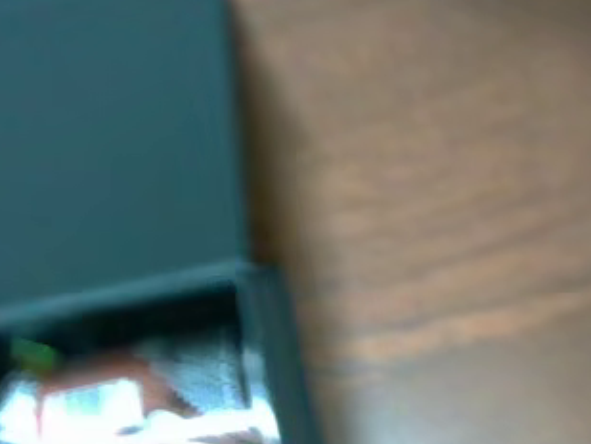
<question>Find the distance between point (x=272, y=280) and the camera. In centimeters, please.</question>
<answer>It's 30.9 cm away.</answer>
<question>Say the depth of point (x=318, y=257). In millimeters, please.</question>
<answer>Its depth is about 334 mm.</answer>
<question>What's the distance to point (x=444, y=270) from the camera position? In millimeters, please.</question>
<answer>Approximately 323 mm.</answer>
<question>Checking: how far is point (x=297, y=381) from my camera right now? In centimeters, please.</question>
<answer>Somewhere near 31.8 cm.</answer>
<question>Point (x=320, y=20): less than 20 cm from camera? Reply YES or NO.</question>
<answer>NO</answer>
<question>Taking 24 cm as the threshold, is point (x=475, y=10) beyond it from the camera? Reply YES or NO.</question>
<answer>YES</answer>
